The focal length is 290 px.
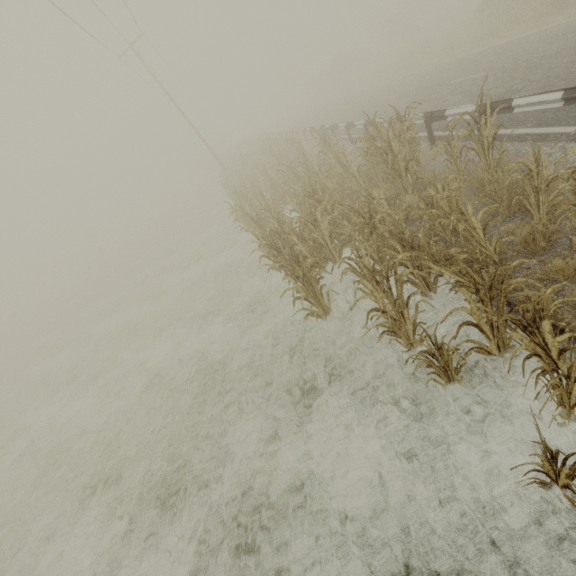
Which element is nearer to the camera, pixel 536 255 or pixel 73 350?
pixel 536 255

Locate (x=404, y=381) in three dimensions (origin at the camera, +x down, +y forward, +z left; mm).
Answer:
(1431, 4426, -1791)

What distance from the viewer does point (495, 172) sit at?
550 centimetres

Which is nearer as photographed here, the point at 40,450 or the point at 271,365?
the point at 271,365

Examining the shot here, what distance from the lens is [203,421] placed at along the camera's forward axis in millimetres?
6203

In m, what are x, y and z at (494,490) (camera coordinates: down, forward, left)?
(2.14, 3.03, -2.18)

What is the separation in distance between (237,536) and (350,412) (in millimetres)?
2371

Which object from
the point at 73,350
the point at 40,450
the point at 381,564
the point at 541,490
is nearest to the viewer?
the point at 541,490

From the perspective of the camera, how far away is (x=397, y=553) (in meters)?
3.09

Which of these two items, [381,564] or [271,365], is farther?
[271,365]

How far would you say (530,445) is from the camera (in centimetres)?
313

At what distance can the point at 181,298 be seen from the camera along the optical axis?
12609mm

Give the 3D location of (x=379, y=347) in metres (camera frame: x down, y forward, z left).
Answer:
(1.07, 5.12, -1.63)

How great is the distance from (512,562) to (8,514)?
11255mm

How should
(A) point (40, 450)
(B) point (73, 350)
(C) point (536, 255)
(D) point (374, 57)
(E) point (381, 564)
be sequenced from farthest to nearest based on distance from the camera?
1. (D) point (374, 57)
2. (B) point (73, 350)
3. (A) point (40, 450)
4. (C) point (536, 255)
5. (E) point (381, 564)

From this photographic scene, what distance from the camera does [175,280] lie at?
15.2 meters

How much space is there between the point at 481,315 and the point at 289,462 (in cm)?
347

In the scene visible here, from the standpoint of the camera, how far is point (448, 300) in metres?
4.99

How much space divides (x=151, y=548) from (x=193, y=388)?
3.12 m

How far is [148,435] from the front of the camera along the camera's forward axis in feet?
22.6

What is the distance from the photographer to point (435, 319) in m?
4.92
